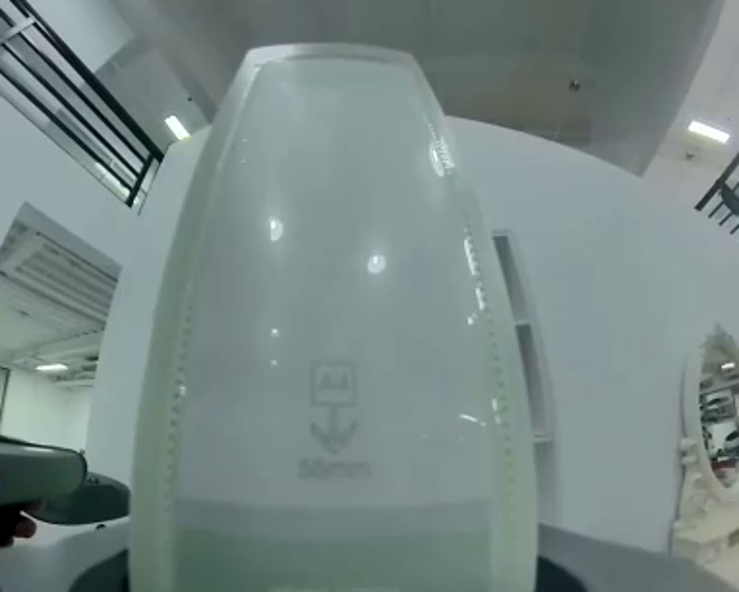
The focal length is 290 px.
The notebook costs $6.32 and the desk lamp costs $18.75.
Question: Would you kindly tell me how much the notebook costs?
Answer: The notebook costs $6.32.

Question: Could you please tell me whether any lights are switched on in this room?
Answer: Yes, there are.

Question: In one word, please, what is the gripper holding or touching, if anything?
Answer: Box

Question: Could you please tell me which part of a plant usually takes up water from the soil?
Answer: The roots.

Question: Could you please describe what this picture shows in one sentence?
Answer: A pale green, translucent A4 file box fills the middle of the view in a white-walled room, with ceiling lights, black railings and an ornate white mirror around it.

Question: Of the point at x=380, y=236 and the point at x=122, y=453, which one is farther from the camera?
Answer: point at x=122, y=453

